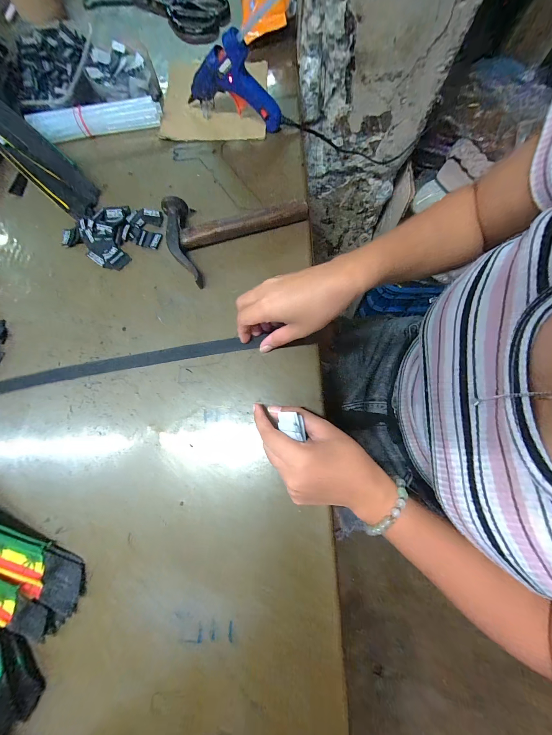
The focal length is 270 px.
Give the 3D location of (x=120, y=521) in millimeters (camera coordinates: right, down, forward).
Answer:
(-164, 162, 280)

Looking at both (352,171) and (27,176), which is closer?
(27,176)

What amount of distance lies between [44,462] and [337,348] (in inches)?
16.71

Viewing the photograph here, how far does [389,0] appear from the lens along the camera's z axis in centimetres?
30.7

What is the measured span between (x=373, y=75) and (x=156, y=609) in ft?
2.33

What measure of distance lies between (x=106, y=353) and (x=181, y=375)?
99 millimetres

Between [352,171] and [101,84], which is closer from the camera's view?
[101,84]

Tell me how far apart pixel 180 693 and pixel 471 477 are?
31.9 centimetres

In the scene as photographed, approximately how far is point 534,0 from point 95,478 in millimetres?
1231

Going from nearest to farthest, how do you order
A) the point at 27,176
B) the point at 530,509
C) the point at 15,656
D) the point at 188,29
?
the point at 530,509 → the point at 15,656 → the point at 27,176 → the point at 188,29

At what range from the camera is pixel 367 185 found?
0.55 m

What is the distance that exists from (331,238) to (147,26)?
1.697ft

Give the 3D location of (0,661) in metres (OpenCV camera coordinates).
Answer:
(-0.246, 0.262, 0.237)

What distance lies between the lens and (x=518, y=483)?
6.41 inches

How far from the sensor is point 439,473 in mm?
219

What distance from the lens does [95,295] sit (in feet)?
1.13

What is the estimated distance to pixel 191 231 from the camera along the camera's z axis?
339mm

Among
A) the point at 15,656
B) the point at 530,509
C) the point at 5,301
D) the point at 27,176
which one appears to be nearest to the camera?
the point at 530,509

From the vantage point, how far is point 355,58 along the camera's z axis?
14.13 inches

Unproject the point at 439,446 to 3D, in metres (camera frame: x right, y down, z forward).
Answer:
(0.135, 0.065, 0.219)

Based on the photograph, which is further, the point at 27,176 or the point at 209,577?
the point at 27,176

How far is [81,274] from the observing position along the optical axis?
1.156 feet

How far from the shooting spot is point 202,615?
0.856 ft
